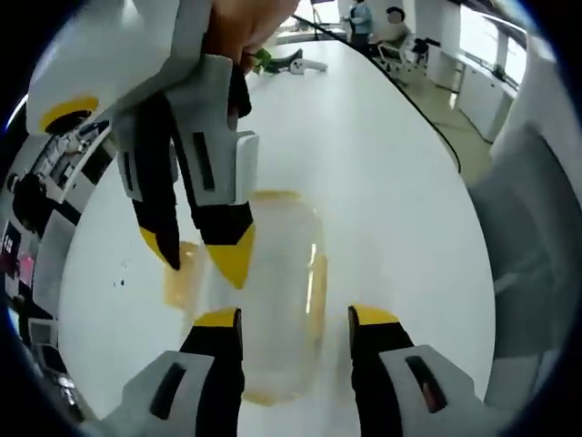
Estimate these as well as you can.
Q1. what is distance of the white counter seen at column 391, row 200 to the camera
Report lengths in inches.
A1. In camera coordinates, the white counter seen at column 391, row 200 has a depth of 9.3 inches.

Q2. Is the camera more than 20 inches away from the spot at pixel column 307, row 55? (Y/N)
A2. Y.

Q3. Give the depth of the spot at pixel column 433, row 244 relative to the camera. Report lengths in inches.
A3. The spot at pixel column 433, row 244 lies at roughly 7.7 inches from the camera.

Q4. Distance from camera to the spot at pixel column 315, row 54 minus distance to the spot at pixel column 347, row 246: what is it, in inches?
A4. Taking the spot at pixel column 347, row 246 as the reference, the spot at pixel column 315, row 54 is farther away by 20.8 inches.

